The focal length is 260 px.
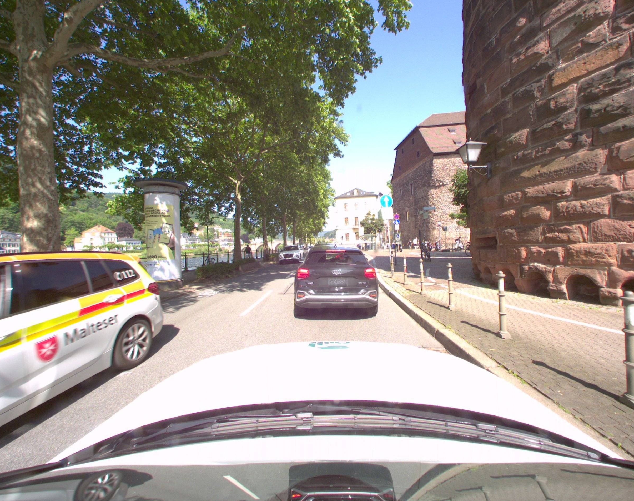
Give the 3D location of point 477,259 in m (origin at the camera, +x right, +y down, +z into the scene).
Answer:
(4.77, 0.26, 7.43)

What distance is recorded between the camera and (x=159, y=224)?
399 inches

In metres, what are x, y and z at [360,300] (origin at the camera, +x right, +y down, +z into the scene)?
(0.87, 0.96, 5.04)

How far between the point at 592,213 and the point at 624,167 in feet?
2.71

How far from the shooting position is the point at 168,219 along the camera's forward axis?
10307 millimetres

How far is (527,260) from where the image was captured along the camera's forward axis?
18.1 ft

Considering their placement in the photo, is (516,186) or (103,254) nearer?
(103,254)

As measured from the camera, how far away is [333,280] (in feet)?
16.6

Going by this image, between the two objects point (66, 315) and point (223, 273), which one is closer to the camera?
point (66, 315)

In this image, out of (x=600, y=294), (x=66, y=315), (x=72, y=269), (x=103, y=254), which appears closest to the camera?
(x=66, y=315)

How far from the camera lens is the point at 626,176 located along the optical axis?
161 inches

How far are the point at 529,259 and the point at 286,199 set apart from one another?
108 feet

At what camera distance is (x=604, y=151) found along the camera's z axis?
429 centimetres

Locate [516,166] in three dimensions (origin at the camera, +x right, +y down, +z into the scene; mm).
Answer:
(4554, -1899, 5636)

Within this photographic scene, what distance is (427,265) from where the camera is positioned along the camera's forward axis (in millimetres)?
13132

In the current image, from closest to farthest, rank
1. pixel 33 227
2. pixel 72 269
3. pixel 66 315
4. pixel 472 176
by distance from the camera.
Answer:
pixel 66 315 < pixel 72 269 < pixel 33 227 < pixel 472 176

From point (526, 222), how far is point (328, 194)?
34934 millimetres

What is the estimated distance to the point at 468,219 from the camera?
307 inches

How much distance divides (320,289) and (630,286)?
562 centimetres

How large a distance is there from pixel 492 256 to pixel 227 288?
29.7 ft

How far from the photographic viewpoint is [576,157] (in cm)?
458

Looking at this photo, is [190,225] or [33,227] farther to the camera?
[190,225]

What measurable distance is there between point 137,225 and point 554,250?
24.3 meters
